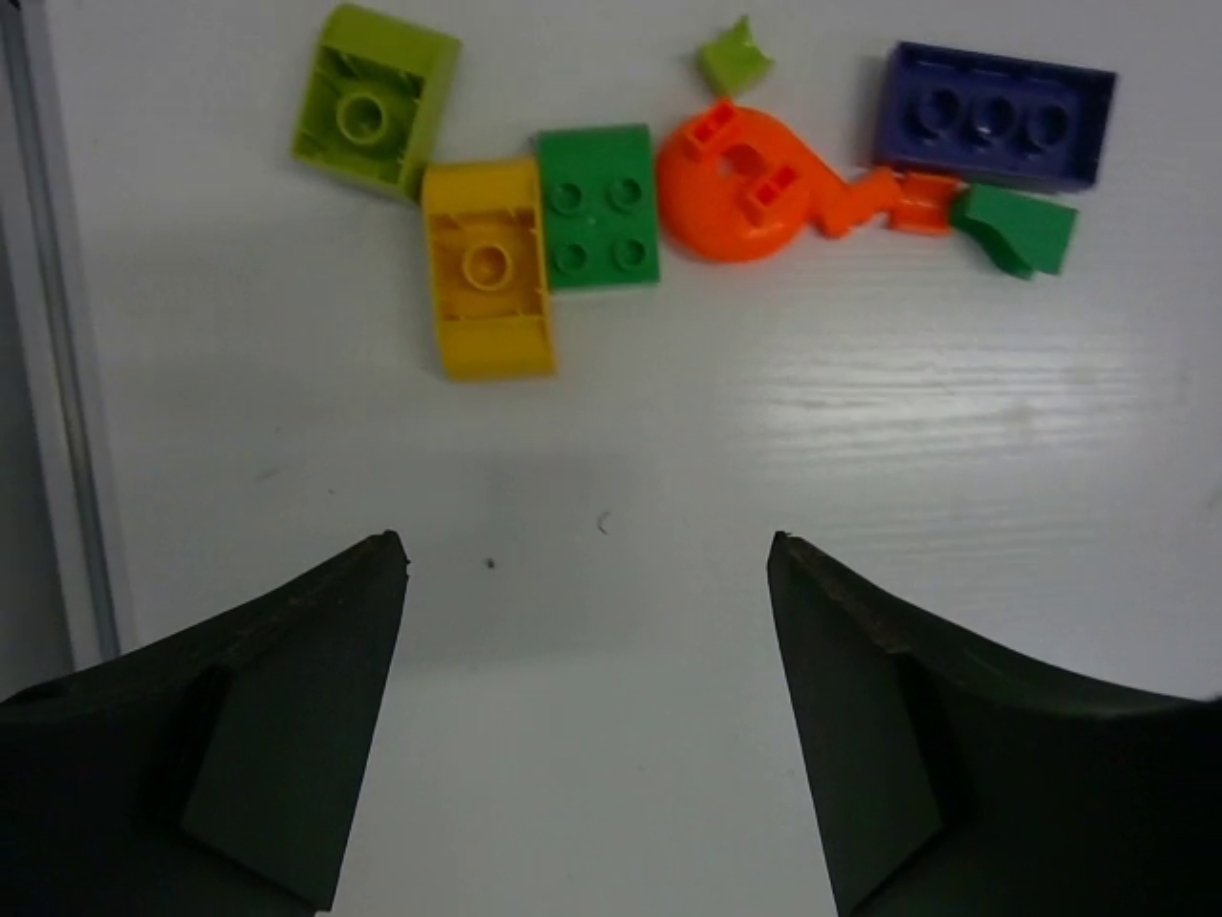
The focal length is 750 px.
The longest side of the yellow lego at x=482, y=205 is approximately 59 mm.
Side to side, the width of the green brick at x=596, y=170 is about 31 mm.
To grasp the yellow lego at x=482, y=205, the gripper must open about 31 mm.
